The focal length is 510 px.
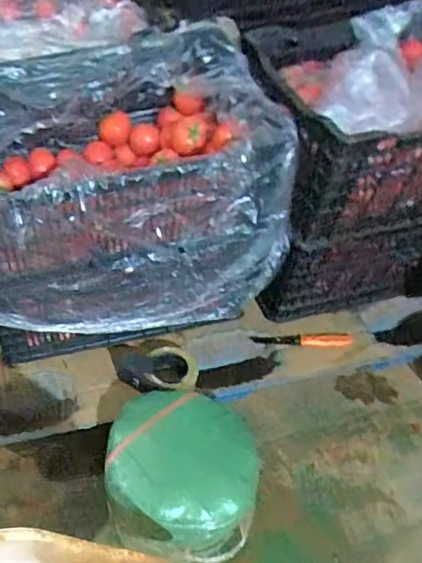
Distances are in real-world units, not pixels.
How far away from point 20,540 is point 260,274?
79.8 cm

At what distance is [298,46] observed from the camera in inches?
53.16

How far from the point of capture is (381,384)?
55.31 inches

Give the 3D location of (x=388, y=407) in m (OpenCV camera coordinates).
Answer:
(0.443, 0.331, 1.369)

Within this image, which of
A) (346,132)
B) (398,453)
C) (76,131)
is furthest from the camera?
(398,453)

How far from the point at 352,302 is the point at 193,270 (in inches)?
18.43

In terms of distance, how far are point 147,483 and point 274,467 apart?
1.338ft

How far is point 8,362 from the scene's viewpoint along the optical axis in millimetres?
1153

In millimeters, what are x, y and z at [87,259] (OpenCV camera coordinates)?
(-237, -38, 993)

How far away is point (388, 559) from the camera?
1.084 metres

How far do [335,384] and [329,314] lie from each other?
0.219m

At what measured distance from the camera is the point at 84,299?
1.062m

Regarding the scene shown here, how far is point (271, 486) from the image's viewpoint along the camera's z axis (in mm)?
1168

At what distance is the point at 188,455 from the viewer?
946mm

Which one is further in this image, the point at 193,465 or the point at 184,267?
the point at 184,267

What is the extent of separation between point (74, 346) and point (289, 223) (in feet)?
1.729

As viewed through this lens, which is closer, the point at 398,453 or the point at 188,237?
the point at 188,237

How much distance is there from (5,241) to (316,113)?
1.867 ft

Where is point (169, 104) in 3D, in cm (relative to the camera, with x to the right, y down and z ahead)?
(-10.0, -34.7, 120.4)

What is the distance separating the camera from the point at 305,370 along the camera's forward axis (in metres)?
1.236

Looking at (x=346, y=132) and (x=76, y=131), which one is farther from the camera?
(x=76, y=131)

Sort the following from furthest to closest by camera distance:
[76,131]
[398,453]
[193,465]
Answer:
[398,453]
[76,131]
[193,465]

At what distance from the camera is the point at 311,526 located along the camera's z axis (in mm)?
1122
